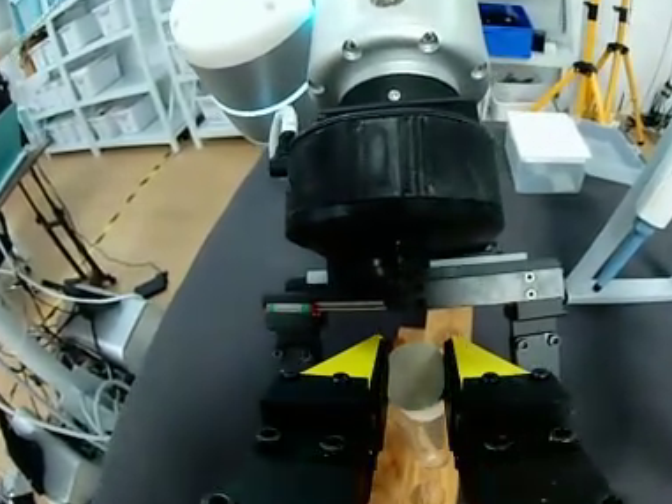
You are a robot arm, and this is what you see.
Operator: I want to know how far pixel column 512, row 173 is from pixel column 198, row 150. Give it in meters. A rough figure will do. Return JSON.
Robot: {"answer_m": 2.35}
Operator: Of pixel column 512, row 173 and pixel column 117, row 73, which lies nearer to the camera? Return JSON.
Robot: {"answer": "pixel column 512, row 173"}
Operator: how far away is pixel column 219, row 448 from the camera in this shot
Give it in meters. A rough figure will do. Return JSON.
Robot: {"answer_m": 0.32}
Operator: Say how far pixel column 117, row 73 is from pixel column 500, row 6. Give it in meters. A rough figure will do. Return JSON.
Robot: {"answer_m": 2.99}
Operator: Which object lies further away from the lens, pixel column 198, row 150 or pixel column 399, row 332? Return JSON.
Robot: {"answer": "pixel column 198, row 150"}
